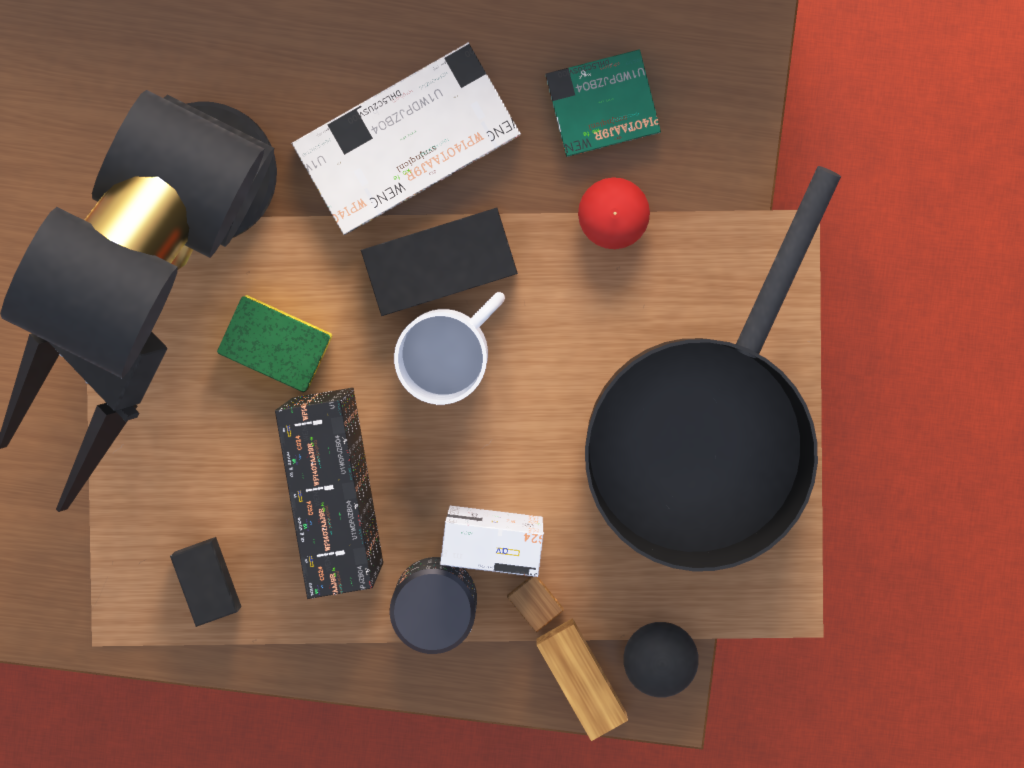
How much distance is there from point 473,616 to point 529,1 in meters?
0.55

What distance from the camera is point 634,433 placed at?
2.94 m

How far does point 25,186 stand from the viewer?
293.6cm

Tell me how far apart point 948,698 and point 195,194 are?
1351mm

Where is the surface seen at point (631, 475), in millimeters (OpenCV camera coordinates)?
(106, 82, 2940)

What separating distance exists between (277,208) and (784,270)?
0.46 m

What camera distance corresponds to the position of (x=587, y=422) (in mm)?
2942

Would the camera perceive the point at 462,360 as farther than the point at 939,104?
No

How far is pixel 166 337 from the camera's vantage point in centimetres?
294.0

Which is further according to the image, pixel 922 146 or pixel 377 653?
pixel 922 146

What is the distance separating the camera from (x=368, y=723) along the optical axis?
11.709 ft

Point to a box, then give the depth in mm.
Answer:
(492,541), 2782 mm

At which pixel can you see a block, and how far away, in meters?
(535, 602), 2.929 meters

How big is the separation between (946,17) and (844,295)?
1.038ft

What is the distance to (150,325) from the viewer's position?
8.295 ft

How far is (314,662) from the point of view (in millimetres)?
2955

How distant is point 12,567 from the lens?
2.95m

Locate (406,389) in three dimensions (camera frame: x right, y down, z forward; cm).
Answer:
(-9.4, 0.5, 294.1)
